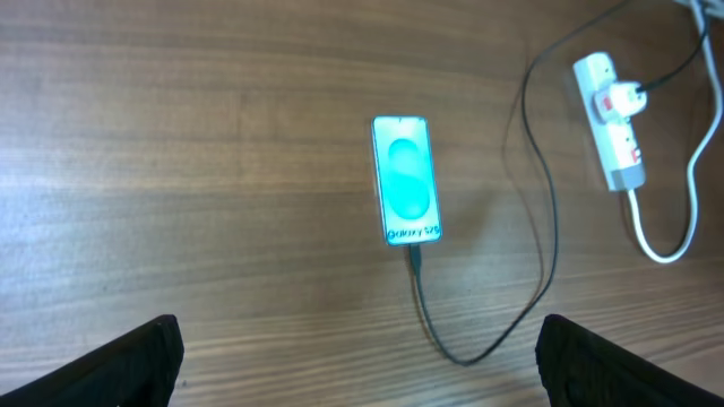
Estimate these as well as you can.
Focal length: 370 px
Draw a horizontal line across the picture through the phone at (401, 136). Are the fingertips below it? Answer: yes
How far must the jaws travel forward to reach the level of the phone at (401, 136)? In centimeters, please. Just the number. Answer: 34.2
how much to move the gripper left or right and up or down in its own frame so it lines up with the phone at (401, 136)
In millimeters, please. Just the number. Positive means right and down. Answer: [44, 43]
